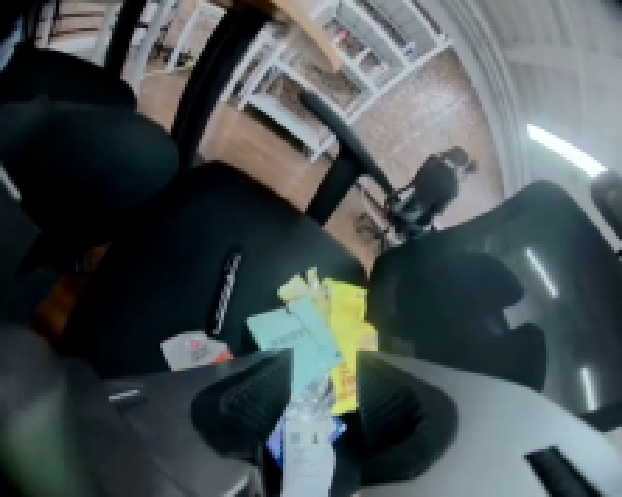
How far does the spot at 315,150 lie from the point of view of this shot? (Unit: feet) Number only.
5.9
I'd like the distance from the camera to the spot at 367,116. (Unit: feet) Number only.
6.2
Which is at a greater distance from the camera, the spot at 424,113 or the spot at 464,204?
spot at 464,204
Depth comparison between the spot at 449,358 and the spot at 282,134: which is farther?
spot at 282,134
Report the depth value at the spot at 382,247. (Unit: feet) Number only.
6.0
